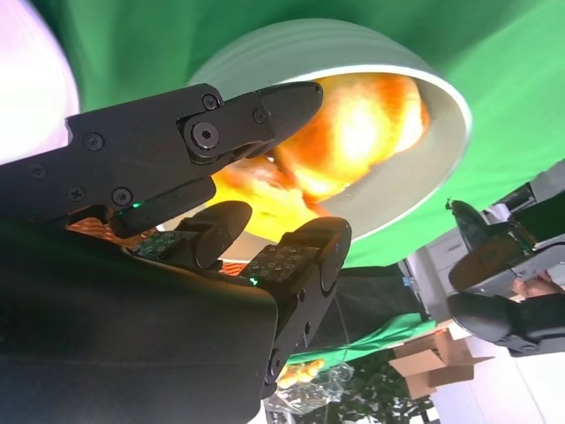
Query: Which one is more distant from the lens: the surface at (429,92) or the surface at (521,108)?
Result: the surface at (521,108)
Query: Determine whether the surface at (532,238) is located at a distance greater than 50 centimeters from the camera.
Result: no
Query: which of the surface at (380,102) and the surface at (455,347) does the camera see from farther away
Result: the surface at (455,347)
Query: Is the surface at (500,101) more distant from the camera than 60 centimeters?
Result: no
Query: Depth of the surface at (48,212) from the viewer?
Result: 8.0 centimeters
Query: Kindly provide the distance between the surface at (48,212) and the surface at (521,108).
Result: 42.2 centimeters
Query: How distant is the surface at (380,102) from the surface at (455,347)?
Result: 239.5 centimeters
